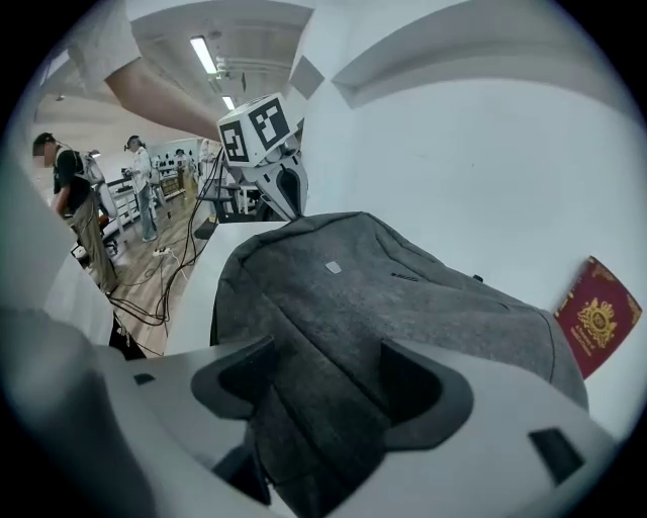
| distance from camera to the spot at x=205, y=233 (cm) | 95.7 |
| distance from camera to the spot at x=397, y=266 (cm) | 18.0 |
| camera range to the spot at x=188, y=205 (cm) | 257.0 |
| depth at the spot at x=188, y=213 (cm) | 247.2 |
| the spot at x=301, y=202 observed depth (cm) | 26.1 |
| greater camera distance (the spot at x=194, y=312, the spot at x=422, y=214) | spot at x=422, y=214 |
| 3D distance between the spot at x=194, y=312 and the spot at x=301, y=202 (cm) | 23.5 |
